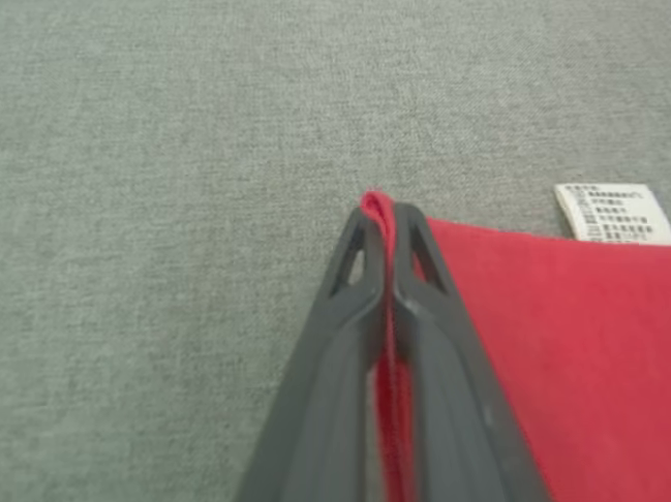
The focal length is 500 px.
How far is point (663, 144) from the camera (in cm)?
14.6
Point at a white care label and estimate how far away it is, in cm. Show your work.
Location: (614, 214)
Edge pixels: (614, 243), (616, 183)
Size in the image = √((616 - 614)² + (243 - 183)²) = 60 px
Real size ≈ 1.7 cm
Depth = focal length × real size / size in the image = 500 × 1.7 / 60 = 14.2 cm
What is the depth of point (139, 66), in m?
0.151
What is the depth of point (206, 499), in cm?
9.2
